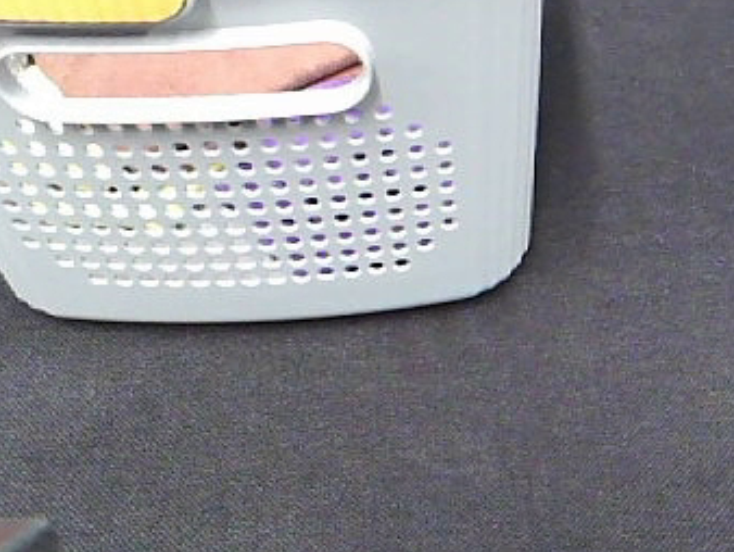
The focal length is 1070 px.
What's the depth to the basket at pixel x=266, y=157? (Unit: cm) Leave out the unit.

36.8

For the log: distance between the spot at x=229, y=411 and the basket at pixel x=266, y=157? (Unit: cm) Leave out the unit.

11.0

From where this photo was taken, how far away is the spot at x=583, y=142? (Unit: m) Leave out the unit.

0.499

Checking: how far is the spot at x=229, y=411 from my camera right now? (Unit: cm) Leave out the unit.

42.4

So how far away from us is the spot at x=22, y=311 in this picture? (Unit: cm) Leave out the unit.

47.2

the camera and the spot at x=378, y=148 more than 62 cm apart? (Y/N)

N.

